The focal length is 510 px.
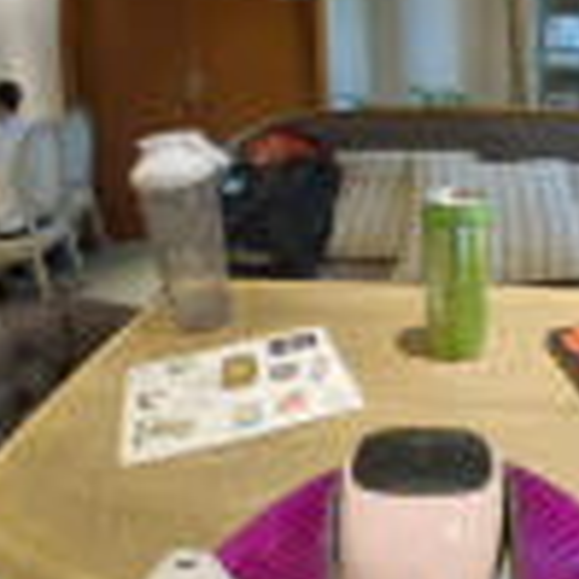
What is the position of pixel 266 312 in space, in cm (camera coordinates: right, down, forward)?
(-2.9, 2.7, 60.4)

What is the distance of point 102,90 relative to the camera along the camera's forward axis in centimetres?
322.2

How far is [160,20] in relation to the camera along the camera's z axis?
2947mm

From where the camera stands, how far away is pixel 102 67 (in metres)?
3.16

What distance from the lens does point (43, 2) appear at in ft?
9.77

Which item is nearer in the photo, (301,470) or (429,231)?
(301,470)

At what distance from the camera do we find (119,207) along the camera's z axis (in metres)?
3.54

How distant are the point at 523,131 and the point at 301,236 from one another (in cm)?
71.7

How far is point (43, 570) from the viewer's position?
0.958 ft

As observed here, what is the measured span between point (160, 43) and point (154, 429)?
3.18 m

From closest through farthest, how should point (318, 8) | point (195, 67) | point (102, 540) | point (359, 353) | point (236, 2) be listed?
1. point (102, 540)
2. point (359, 353)
3. point (318, 8)
4. point (236, 2)
5. point (195, 67)

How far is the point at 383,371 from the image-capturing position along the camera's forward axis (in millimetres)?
459

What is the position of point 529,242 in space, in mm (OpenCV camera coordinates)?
(534, -107, 1059)

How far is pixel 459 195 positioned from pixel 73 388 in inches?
17.07

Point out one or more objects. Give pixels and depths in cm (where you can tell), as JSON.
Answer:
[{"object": "clear shaker bottle", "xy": [184, 231]}, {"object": "white computer mouse", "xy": [424, 540], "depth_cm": 11.0}, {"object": "green can", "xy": [453, 271], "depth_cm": 41.9}, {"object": "printed sheet", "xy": [242, 388], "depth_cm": 47.0}]

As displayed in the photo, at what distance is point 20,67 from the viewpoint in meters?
3.20

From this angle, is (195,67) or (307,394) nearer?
(307,394)

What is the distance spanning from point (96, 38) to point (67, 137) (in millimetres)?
887
